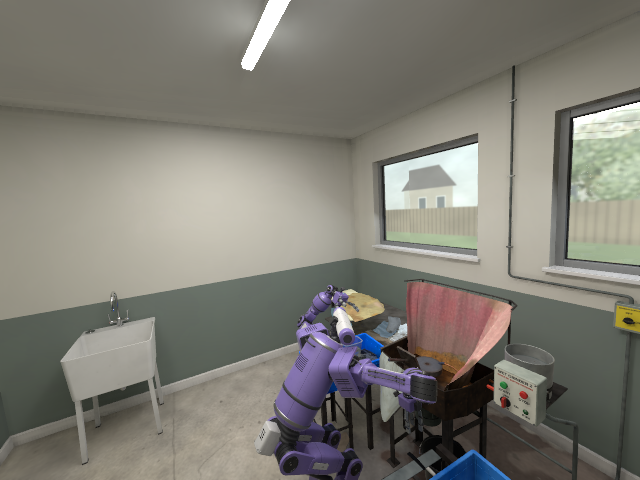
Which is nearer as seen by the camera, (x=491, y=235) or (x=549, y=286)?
(x=549, y=286)

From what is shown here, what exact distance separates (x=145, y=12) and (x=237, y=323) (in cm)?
277.4

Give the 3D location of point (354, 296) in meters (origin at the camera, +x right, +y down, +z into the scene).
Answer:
(0.382, 0.626, 2.902)

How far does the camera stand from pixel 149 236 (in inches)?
102.34

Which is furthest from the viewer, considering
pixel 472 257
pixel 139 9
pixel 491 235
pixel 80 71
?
pixel 472 257

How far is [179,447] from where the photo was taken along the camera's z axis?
211.6 centimetres

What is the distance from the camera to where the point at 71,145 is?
227.4 cm

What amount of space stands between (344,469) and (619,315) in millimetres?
1832

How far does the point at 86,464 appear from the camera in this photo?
201.6 centimetres

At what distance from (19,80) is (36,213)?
3.389ft

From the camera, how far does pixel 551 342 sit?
191.4 centimetres

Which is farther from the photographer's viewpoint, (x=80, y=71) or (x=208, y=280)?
(x=208, y=280)

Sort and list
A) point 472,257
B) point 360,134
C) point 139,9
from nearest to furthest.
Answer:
1. point 139,9
2. point 472,257
3. point 360,134

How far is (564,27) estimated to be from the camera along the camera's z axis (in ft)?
4.981

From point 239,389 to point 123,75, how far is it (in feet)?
9.534

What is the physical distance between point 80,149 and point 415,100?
304.9 cm

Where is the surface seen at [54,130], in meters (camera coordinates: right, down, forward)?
(-2.246, -0.926, 2.215)

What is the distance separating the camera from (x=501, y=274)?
2161 mm

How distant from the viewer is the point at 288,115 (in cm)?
264.2

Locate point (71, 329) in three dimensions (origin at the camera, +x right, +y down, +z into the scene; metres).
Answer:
(-2.238, 0.806, 2.359)

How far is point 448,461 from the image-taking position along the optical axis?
1.359 m

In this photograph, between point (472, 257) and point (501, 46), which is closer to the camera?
point (501, 46)

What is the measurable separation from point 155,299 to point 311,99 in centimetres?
246.1
